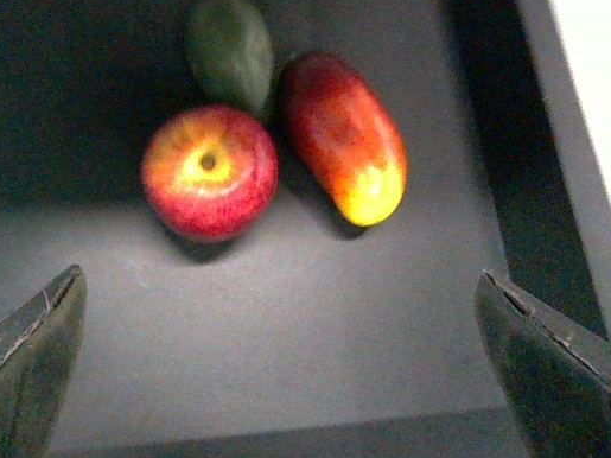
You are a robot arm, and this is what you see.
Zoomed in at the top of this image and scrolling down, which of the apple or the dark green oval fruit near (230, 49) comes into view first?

The dark green oval fruit.

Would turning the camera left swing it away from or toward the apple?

Toward.

